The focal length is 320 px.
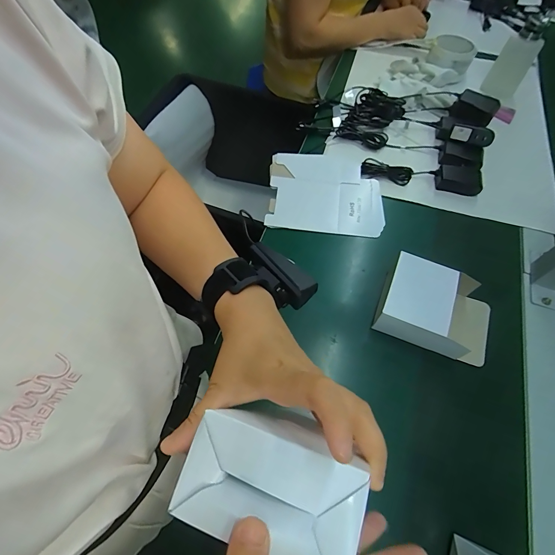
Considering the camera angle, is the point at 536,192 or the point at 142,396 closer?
the point at 142,396

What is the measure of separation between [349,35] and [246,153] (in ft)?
1.241

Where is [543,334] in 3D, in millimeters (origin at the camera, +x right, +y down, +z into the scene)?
(379, 81, 462)

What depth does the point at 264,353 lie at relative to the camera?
0.220 meters

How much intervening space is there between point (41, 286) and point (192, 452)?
5.01 inches

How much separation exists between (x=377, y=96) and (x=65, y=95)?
0.649 metres

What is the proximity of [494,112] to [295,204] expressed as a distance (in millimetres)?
425

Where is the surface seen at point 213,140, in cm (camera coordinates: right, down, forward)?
(-19.1, -41.2, 97.5)

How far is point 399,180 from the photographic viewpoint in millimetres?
582

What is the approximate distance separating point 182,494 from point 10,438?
9.6 centimetres

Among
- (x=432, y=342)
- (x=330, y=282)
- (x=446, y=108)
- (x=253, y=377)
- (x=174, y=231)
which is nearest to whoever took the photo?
(x=253, y=377)

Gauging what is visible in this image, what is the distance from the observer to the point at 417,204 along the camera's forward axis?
0.559 metres

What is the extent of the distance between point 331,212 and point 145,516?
455 millimetres

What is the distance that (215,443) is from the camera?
0.193 metres

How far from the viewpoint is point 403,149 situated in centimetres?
62.1

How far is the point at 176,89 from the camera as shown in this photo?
932 mm

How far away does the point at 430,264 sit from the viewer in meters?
0.440

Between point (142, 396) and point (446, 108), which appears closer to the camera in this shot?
point (142, 396)

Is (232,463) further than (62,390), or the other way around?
(232,463)

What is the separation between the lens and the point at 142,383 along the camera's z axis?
19.7 centimetres

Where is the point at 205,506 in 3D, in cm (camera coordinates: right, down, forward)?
(-4.0, 12.8, 18.2)

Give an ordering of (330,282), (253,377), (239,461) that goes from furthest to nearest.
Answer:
(330,282), (253,377), (239,461)

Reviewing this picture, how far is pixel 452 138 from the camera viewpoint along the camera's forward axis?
593 mm
